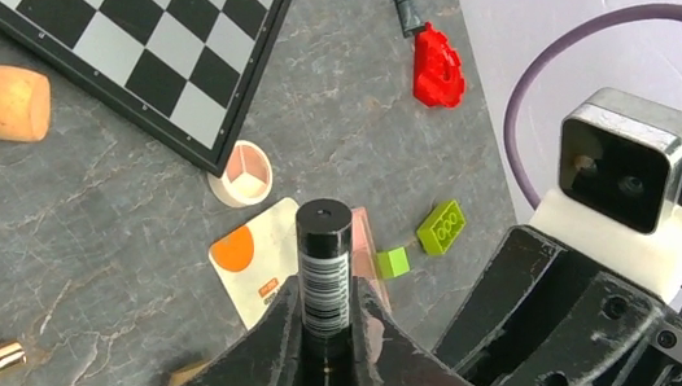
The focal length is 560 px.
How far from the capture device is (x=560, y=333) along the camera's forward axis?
0.18 metres

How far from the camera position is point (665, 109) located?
0.20 metres

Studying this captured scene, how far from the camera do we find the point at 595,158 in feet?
0.67

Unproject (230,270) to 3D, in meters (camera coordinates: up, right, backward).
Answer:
(-0.057, -0.082, -0.409)

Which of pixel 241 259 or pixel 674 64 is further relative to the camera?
pixel 674 64

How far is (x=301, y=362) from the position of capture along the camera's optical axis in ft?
0.34

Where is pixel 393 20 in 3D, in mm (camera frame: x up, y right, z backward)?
(195, 59, -643)

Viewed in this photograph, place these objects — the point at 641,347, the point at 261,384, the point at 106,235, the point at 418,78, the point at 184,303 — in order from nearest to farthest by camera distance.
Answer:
the point at 261,384 → the point at 641,347 → the point at 106,235 → the point at 184,303 → the point at 418,78

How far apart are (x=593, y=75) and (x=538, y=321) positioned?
59.4cm

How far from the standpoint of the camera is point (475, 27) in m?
0.80

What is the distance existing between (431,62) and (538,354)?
0.52 metres

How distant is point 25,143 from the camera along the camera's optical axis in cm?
32.5

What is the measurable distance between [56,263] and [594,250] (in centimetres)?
28.6

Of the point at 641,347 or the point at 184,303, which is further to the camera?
the point at 184,303

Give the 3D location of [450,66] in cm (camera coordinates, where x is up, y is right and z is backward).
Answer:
(15.1, 13.1, -68.4)

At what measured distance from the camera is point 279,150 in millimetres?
473

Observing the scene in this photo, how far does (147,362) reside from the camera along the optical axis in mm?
350

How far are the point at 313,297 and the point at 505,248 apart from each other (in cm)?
12.3

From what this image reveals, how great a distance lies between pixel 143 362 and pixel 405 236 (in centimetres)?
30.4

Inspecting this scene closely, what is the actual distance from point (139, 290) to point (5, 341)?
8.2 cm

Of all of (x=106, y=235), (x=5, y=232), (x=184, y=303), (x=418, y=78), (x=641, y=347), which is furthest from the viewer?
(x=418, y=78)

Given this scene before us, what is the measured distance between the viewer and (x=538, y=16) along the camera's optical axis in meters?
0.74

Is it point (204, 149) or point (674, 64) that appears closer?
point (204, 149)
